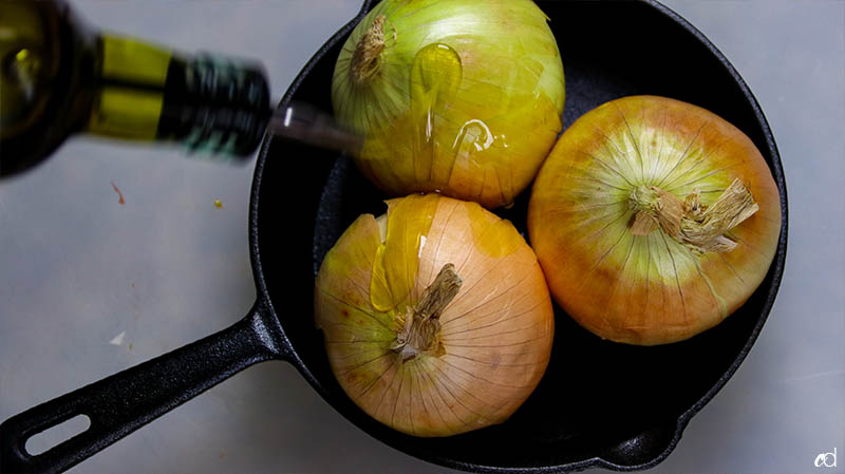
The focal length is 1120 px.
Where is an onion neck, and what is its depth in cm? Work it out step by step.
Position in the image: (692, 215)
Opposite edges: (634, 214), (753, 213)
Size in pixels = sqrt((753 - 634)**2 + (214 - 213)**2) = 119 px
Real size ~ 4.0 cm
Depth = focal length * real size / size in pixels = 1120 * 4.0 / 119 = 37.6 cm
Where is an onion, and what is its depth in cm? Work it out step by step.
Position in the image: (653, 221)
Opposite edges: (543, 269), (767, 168)
Size in pixels = sqrt((767 - 543)**2 + (269 - 168)**2) = 246 px
Real size ~ 8.8 cm
Depth = focal length * real size / size in pixels = 1120 * 8.8 / 246 = 40.1 cm
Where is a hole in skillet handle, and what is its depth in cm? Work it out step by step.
Position in the image: (56, 435)
Opposite edges: (24, 450), (90, 418)
Size in pixels = sqrt((90 - 24)**2 + (450 - 418)**2) = 73 px
Real size ~ 3.3 cm
Depth = focal length * real size / size in pixels = 1120 * 3.3 / 73 = 50.6 cm
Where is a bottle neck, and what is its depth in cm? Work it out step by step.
Position in the image: (176, 98)
Opposite edges: (94, 81), (267, 117)
Size in pixels = sqrt((267 - 94)**2 + (117 - 81)**2) = 177 px
Real size ~ 5.5 cm
Depth = focal length * real size / size in pixels = 1120 * 5.5 / 177 = 34.8 cm
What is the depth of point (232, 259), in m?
0.513
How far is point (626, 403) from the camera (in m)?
0.469
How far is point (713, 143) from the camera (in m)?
0.401
